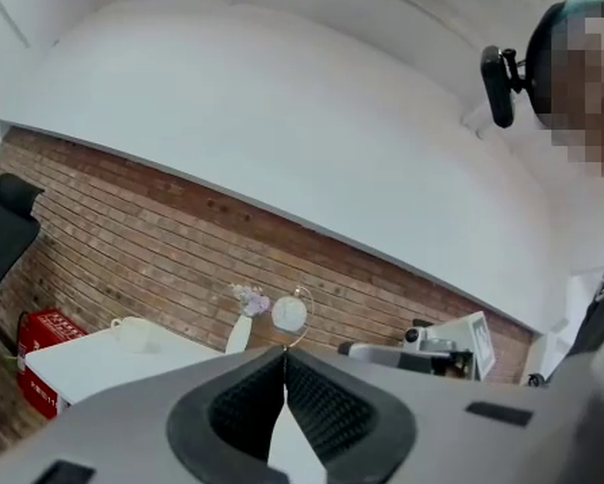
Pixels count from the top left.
Locate a white cup-like container with one point. It may not be in the frame, in which case answer 'None'. column 133, row 331
So how far away from us is the spot at column 312, row 158 in this picture? Reply in plain English. The spot at column 312, row 158 has a depth from the camera of 942 millimetres.
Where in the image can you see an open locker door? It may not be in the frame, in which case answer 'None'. None
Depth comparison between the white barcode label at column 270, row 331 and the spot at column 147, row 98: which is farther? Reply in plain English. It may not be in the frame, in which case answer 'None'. None
